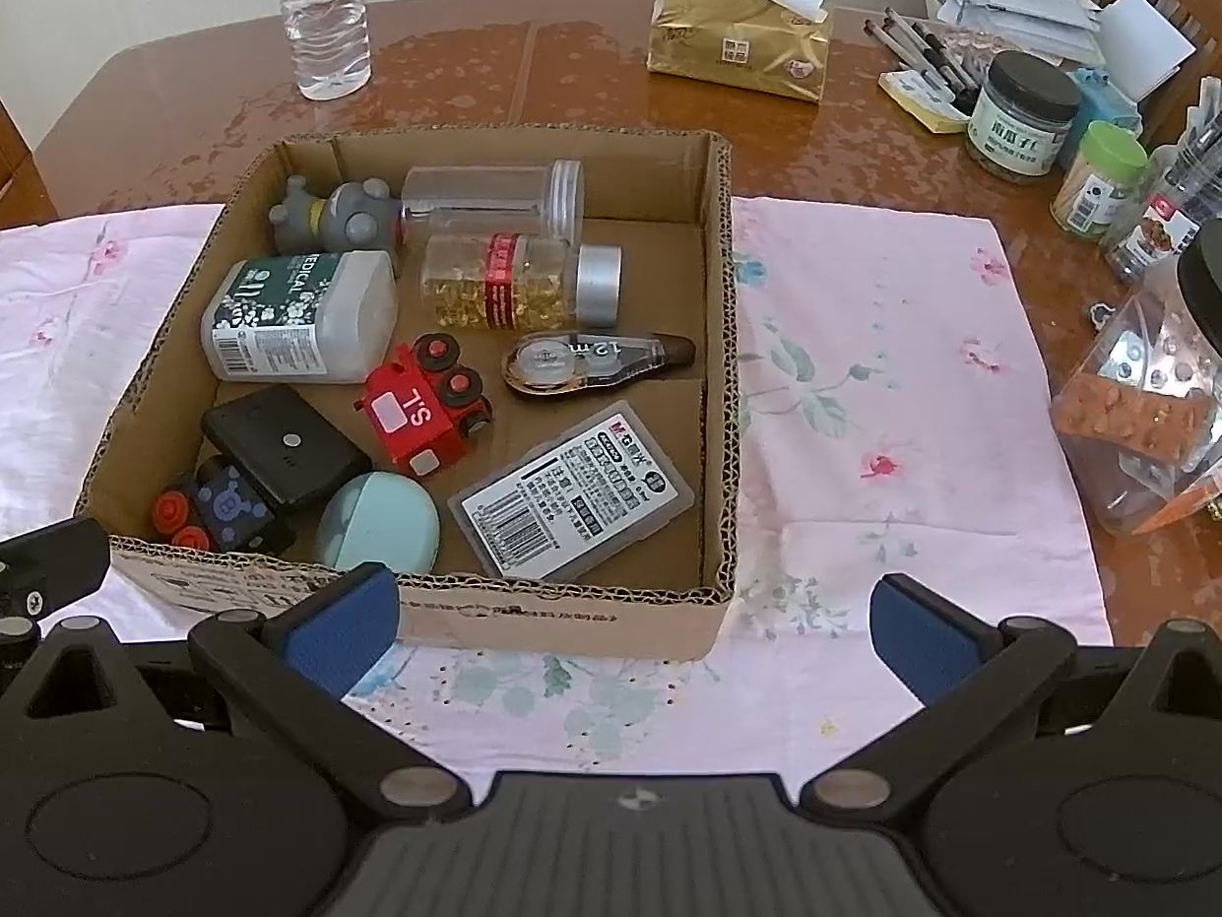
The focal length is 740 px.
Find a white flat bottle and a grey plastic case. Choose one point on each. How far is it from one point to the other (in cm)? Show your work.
White flat bottle: pixel (301, 318), depth ≈ 29.3 cm
Grey plastic case: pixel (572, 503), depth ≈ 29.1 cm
Difference across the image ≈ 14.2 cm
Depth difference = 29.3 - 29.1 = 0.2 cm
Distance = √(difference across the image² + depth difference²) = √(14.2² + 0.2²) = 14.2 cm
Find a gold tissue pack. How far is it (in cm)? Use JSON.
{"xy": [740, 40], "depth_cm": 47.4}
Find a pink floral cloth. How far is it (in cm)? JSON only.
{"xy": [898, 360], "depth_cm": 37.1}
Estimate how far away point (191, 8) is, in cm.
110.0
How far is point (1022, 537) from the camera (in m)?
0.32
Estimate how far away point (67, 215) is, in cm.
42.9
